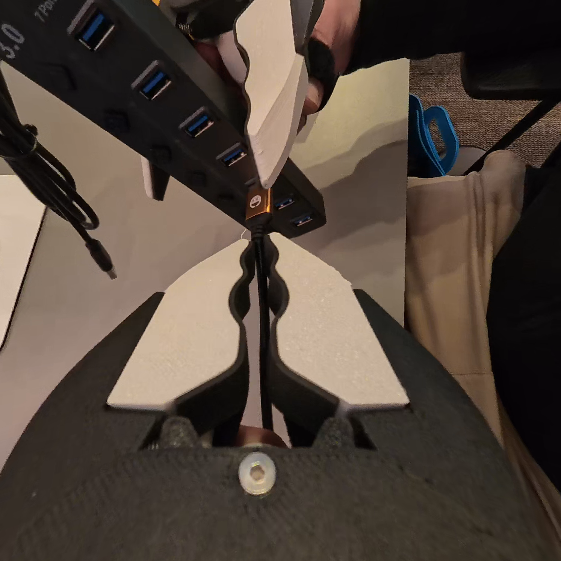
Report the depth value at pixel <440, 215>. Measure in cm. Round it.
33cm
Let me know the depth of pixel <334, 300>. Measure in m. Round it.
0.09m
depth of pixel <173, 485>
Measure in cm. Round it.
5cm
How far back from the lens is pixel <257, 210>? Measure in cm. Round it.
14cm
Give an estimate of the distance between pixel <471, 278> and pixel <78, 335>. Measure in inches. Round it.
15in
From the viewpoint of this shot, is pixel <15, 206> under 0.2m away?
no
